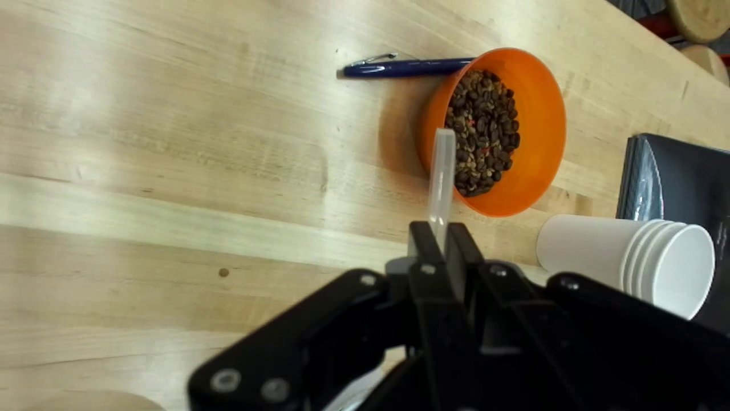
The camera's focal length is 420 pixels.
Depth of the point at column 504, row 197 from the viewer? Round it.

0.33 m

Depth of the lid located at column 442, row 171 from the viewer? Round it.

0.17 m

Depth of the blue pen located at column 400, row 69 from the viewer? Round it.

0.29 m

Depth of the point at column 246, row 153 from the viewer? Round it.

0.27 m

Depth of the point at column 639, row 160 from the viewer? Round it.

0.43 m

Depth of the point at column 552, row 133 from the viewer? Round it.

0.33 m

